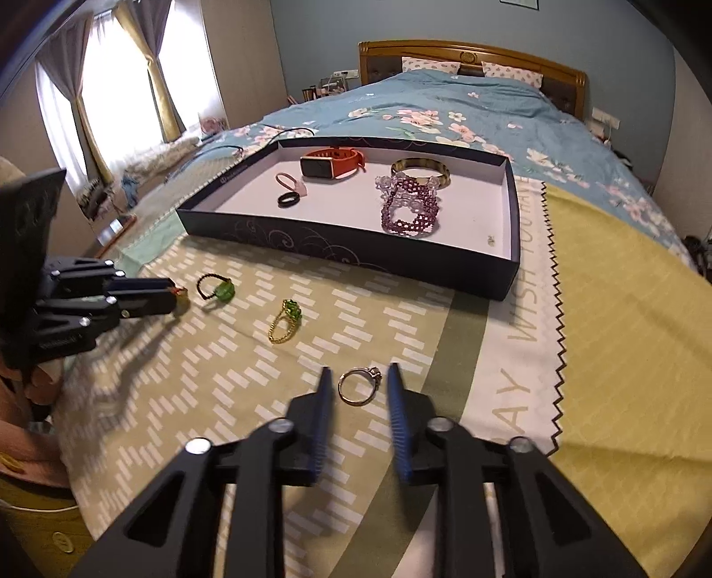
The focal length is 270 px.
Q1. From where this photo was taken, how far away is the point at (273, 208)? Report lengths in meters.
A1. Roughly 0.240 m

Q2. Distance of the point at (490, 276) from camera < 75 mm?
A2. No

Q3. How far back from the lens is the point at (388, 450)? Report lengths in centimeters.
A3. Roughly 10.6 cm

